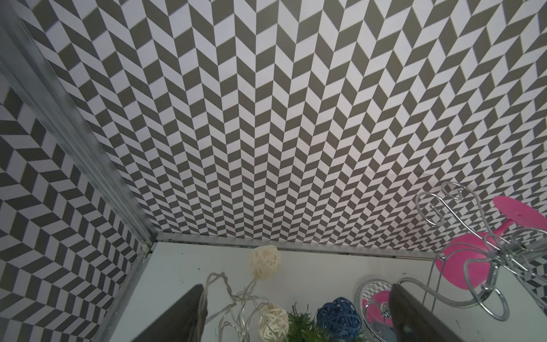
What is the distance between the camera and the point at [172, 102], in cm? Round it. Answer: About 30 centimetres
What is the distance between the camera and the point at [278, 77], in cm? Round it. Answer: About 27 centimetres
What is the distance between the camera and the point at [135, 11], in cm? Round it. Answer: About 23 centimetres
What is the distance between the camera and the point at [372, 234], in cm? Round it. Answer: About 56 centimetres
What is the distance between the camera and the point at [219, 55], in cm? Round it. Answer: About 26 centimetres
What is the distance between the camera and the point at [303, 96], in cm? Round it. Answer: About 29 centimetres
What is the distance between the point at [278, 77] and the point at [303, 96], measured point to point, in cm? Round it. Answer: About 5 centimetres
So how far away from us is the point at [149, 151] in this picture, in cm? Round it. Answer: About 36 centimetres
